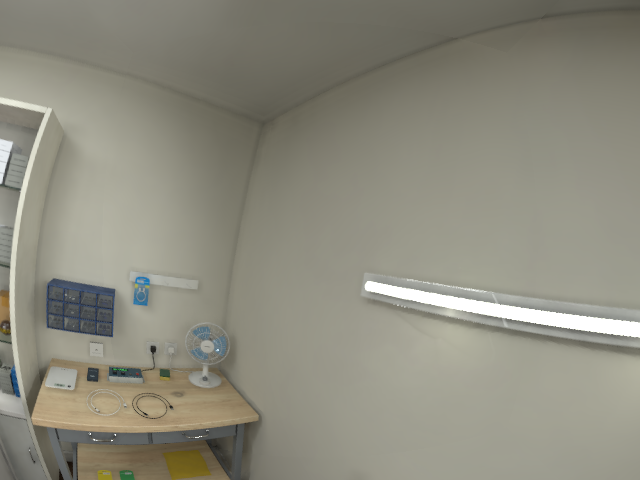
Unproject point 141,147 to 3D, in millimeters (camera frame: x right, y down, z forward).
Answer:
(-1046, -542, 1329)

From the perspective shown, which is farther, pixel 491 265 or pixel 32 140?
pixel 32 140

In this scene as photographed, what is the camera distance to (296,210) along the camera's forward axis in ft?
4.340

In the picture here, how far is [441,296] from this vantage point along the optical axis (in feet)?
2.146

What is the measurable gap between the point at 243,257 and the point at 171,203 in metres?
0.560

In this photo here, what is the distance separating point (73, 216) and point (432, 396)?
1.825 meters

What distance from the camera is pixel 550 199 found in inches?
20.33

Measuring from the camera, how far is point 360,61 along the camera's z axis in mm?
1045

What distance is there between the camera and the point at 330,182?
1.168 meters

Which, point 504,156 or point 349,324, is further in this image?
point 349,324

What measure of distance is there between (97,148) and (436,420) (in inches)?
77.48

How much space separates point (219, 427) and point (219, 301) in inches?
32.26

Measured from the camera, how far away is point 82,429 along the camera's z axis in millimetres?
650

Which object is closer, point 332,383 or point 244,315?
point 332,383

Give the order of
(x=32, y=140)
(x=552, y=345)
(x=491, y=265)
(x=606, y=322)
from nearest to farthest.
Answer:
(x=606, y=322) → (x=552, y=345) → (x=491, y=265) → (x=32, y=140)

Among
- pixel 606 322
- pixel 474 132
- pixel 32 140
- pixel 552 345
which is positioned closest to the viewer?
pixel 606 322

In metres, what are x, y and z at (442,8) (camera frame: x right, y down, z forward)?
(0.415, -0.784, 0.641)

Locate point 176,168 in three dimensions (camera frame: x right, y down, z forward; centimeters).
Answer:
(-86.9, -43.3, 148.6)

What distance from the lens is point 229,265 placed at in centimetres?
175.6

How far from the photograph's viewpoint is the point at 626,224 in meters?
0.350

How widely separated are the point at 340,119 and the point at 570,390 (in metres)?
1.308

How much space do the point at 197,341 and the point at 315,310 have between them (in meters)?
0.867

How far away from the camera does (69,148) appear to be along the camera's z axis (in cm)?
103.5
